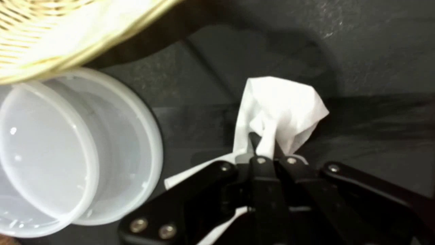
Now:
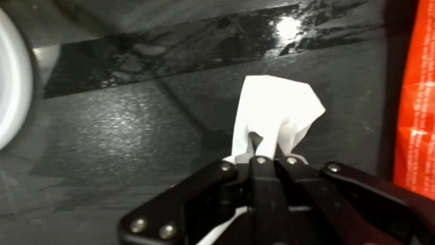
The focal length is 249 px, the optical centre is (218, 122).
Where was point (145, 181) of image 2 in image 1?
hidden
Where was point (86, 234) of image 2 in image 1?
out of view
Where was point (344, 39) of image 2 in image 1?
[405, 133]
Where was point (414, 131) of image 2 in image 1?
out of view
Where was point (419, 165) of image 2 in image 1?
out of view
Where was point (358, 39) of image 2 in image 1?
[420, 134]
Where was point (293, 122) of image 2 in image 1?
moved
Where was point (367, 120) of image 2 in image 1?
hidden
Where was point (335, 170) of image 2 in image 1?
on the gripper
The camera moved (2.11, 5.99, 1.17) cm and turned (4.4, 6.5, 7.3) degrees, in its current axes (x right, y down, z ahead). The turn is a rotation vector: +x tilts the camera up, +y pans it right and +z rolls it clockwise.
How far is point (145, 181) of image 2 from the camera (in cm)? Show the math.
In image 1: hidden, so can't triangulate
Depth by eye ≈ 17.3 cm
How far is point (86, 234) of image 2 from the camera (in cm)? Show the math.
In image 1: out of view, so can't triangulate
Depth by eye ≈ 17.7 cm
